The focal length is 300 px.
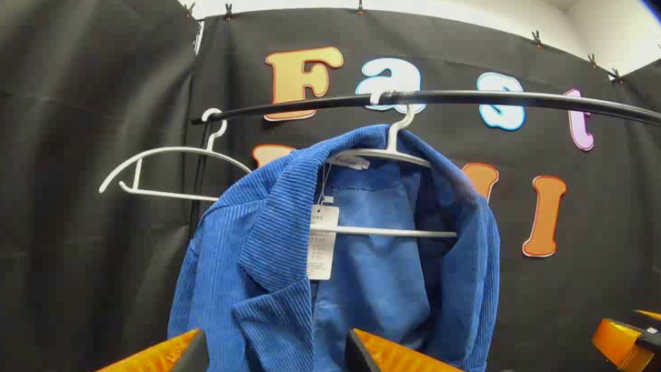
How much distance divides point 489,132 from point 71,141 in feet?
3.854

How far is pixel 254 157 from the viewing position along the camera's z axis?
2.878ft

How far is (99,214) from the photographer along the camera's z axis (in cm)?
57.6

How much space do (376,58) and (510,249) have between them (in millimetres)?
822

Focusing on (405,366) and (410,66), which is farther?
(410,66)

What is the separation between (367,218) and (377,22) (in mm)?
950

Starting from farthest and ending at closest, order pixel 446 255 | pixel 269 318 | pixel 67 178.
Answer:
pixel 67 178, pixel 446 255, pixel 269 318

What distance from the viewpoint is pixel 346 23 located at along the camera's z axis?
0.932 m

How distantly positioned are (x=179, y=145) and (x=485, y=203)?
92.7cm

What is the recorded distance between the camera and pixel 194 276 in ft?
0.934

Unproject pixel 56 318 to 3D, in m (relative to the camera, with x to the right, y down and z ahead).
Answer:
(-0.646, 0.370, 0.390)

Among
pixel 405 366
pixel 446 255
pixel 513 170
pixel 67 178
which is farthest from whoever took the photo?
pixel 513 170

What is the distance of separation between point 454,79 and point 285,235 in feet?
2.911

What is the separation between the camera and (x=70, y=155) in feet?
1.550

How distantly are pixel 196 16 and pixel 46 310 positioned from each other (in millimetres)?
1371

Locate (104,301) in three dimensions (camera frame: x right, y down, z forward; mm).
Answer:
(-613, 366, 561)

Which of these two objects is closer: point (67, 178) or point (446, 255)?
point (446, 255)

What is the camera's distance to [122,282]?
2.096 feet

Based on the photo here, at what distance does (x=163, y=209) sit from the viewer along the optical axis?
82.4cm

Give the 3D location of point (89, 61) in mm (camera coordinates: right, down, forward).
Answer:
(-578, -374, 473)

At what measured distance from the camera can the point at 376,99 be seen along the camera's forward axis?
0.326 meters

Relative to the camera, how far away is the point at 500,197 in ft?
2.627

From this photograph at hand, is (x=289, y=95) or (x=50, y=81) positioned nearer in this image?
(x=50, y=81)
